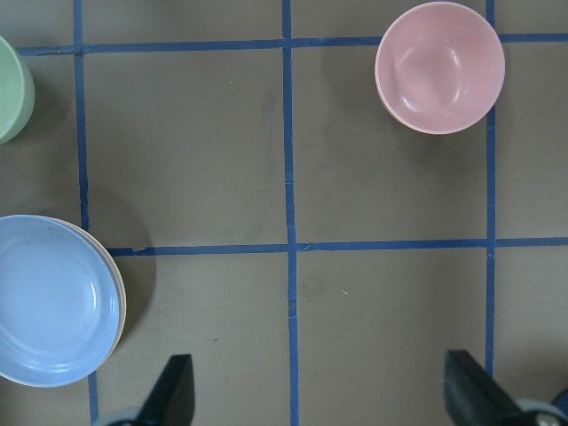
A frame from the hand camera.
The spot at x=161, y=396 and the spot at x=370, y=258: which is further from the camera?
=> The spot at x=370, y=258
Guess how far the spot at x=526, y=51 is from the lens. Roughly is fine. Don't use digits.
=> Forty-eight centimetres
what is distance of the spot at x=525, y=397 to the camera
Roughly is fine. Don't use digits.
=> Fifty centimetres
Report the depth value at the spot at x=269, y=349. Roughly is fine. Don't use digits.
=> Fifty centimetres
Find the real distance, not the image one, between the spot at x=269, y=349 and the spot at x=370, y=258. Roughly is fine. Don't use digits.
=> Sixteen centimetres
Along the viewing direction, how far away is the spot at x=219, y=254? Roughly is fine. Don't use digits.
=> Forty-nine centimetres
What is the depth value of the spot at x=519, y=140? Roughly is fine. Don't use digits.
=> Forty-nine centimetres
